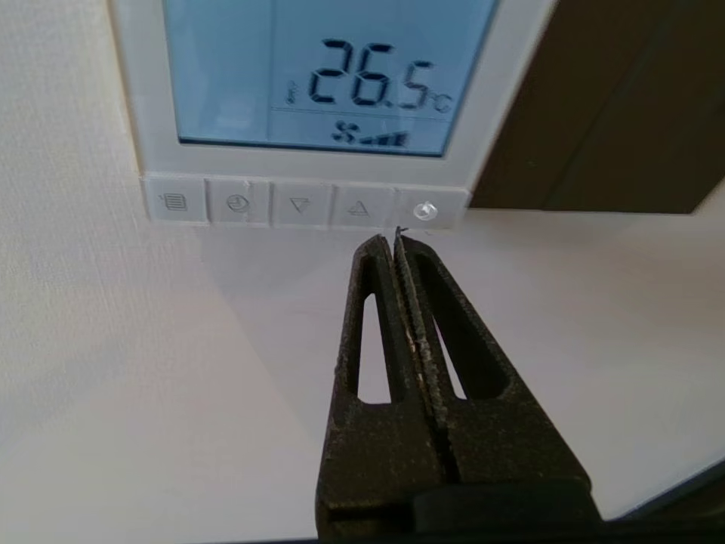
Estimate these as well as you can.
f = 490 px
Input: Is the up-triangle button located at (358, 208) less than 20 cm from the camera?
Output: Yes.
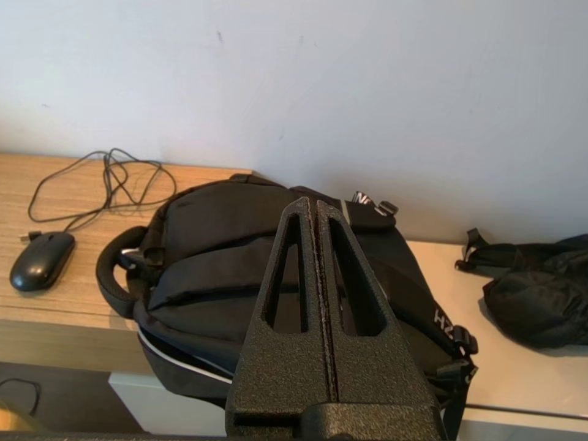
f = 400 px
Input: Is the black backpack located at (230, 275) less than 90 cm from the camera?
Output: Yes.
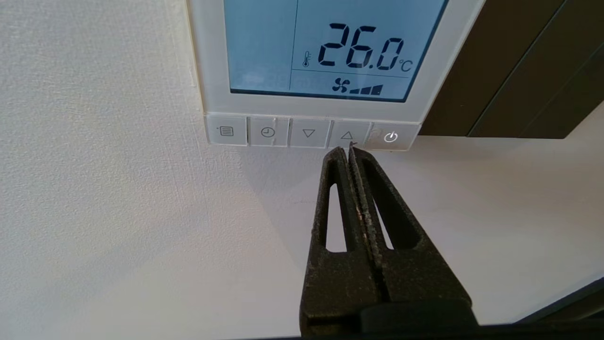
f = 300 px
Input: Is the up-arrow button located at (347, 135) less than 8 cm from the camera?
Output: No.
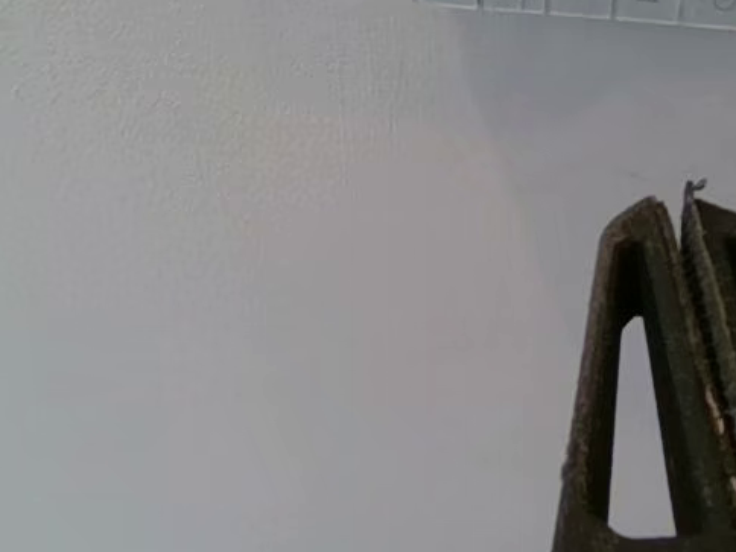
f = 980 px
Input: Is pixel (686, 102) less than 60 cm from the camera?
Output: Yes.
